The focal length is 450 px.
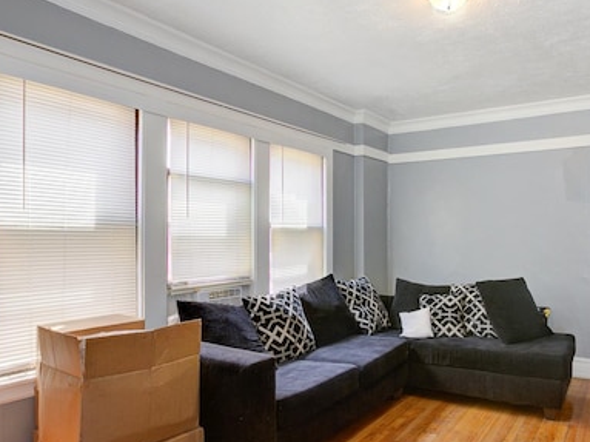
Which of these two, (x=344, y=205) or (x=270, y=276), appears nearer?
(x=270, y=276)

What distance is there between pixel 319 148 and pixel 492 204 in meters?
1.82

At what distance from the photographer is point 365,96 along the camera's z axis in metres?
4.15

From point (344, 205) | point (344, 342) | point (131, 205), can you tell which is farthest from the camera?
point (344, 205)

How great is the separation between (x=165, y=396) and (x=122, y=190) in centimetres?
129

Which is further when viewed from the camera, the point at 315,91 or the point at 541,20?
the point at 315,91

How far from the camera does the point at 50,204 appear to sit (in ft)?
8.27

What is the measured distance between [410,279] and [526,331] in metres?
1.66

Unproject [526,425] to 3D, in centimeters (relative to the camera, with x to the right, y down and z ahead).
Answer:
(158, 140, 284)

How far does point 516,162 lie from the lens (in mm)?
4192

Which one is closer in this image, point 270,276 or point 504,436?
point 504,436

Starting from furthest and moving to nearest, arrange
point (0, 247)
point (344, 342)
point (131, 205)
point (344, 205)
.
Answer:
point (344, 205), point (344, 342), point (131, 205), point (0, 247)

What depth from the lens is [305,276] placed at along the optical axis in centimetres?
415

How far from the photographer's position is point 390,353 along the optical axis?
323 cm

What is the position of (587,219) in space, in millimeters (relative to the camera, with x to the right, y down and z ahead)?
(2678, -16, 3789)

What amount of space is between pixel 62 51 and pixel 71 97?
230mm

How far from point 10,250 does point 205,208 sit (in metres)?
1.20

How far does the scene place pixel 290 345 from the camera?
10.0 ft

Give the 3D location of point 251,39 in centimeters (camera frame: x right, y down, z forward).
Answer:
(-26, -118, 305)

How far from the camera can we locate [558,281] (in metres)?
3.92

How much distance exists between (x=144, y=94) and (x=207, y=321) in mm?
1409

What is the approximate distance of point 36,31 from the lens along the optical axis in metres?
2.46

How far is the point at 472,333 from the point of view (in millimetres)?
3569
